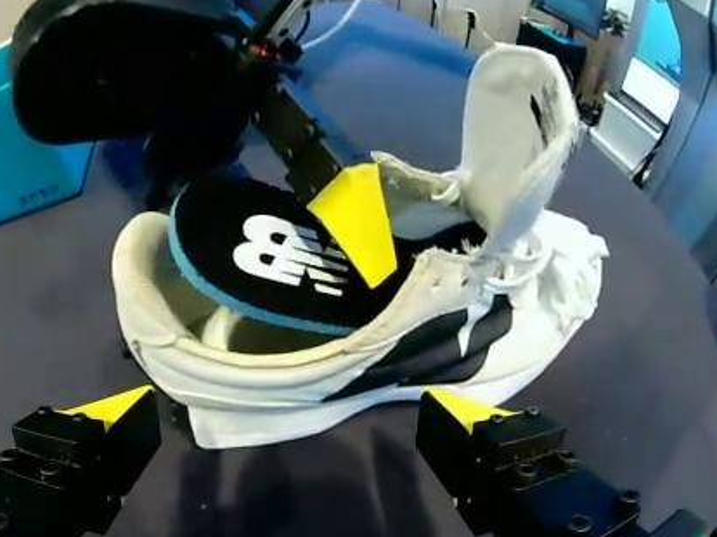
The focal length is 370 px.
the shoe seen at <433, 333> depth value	13.6 cm.
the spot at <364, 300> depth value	13.5 cm.
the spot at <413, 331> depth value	12.8 cm.
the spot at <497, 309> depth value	16.1 cm.
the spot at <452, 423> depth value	8.8 cm.
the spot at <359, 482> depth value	17.2 cm.
